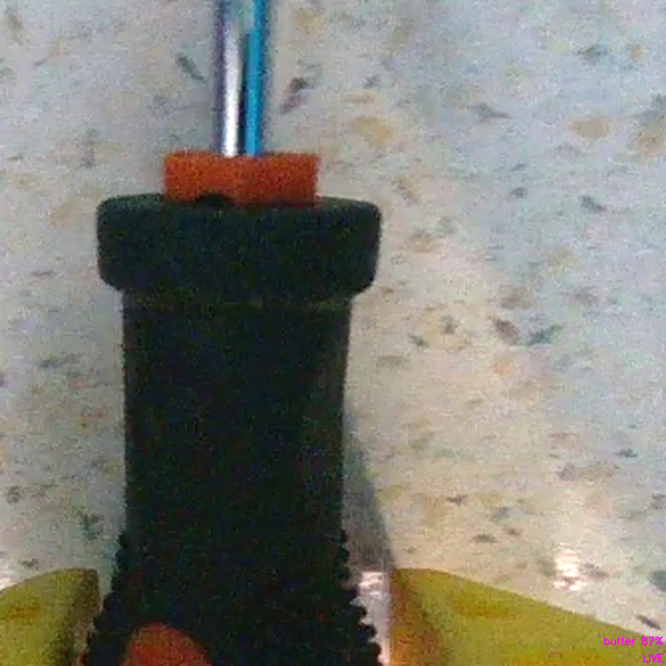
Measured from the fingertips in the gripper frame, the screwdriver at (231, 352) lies 0.1 centimeters left, 4.2 centimeters up and 1.2 centimeters back.
